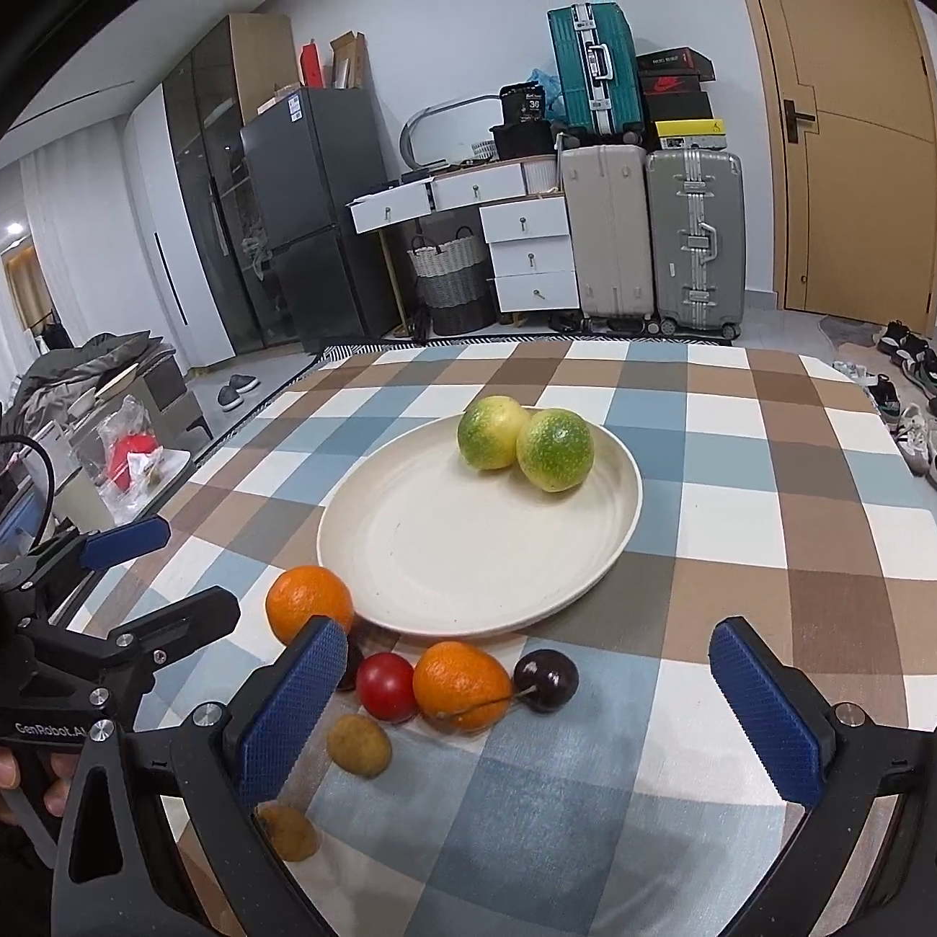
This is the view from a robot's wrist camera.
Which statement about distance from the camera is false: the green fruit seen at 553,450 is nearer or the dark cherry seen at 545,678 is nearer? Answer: the green fruit is nearer
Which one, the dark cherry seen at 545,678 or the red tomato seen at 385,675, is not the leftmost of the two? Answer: the dark cherry
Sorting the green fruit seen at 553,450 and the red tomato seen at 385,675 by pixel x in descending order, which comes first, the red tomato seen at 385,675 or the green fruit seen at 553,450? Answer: the green fruit
